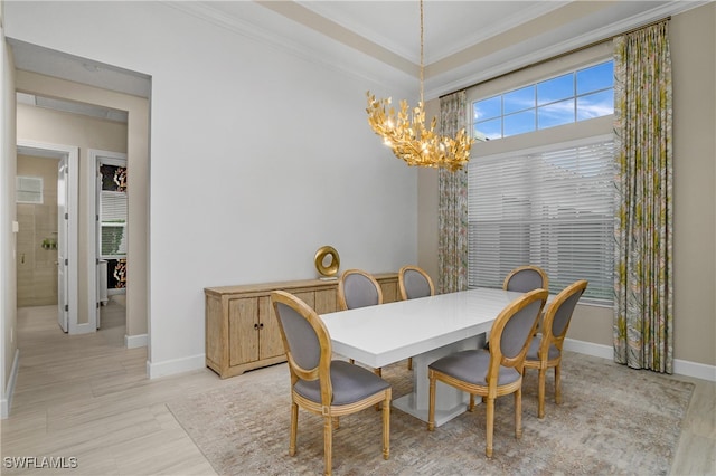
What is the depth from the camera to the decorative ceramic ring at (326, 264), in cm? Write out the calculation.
Edges: (327, 245), (327, 277)
Actual size across the line of sight ≈ 36.9 cm
Size in the image = 277 - 245 = 32 px
Focal length ≈ 370 px
Depth = focal length · actual size / size in the image = 370 · 36.9 / 32 = 426.7 cm
